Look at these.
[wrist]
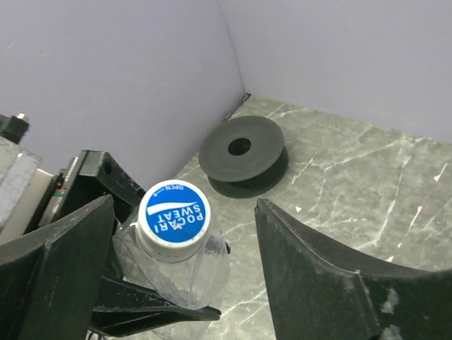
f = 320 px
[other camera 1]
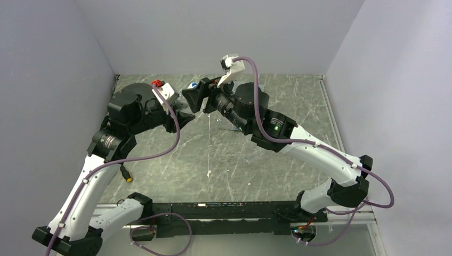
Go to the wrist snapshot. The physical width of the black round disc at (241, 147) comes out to 18 cm.
